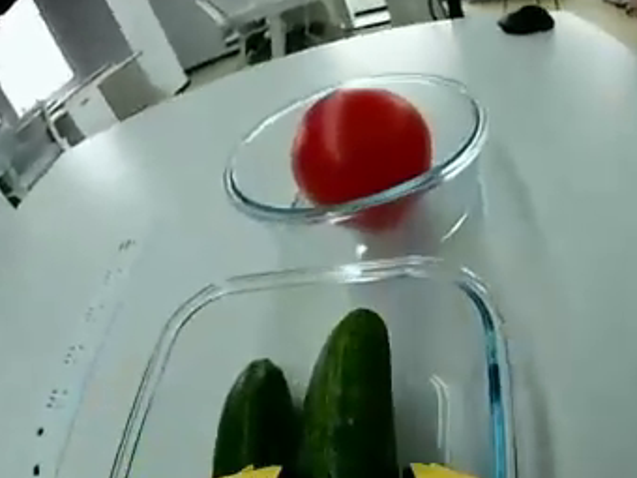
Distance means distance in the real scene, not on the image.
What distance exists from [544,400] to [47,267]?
1.738ft

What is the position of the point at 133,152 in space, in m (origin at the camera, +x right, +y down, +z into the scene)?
(-0.302, -0.145, 0.591)

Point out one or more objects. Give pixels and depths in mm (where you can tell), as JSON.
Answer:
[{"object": "dark computer mouse", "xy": [527, 17], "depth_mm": 450}, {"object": "rectangular glass dish", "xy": [482, 362]}, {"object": "cucumber", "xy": [351, 437], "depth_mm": 99}, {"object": "round glass bowl", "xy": [454, 137]}]

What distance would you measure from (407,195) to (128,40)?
3.990 metres

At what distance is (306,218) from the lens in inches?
7.20

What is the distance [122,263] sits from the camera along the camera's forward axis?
0.348m

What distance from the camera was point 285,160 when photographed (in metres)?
0.295

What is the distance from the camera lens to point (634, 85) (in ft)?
0.969

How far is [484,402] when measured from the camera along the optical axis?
15.4 cm

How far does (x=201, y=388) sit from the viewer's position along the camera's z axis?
21.3cm

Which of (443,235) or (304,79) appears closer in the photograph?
(443,235)

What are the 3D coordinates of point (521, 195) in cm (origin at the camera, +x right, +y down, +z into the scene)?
(13.3, -3.1, 23.7)

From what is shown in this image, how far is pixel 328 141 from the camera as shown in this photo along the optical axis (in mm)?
177

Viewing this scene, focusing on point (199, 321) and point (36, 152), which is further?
point (36, 152)

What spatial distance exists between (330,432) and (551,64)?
45.3 centimetres

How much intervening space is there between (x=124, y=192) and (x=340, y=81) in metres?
0.313

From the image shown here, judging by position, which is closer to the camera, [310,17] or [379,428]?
[379,428]

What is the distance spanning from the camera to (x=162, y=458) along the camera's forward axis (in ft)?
0.608
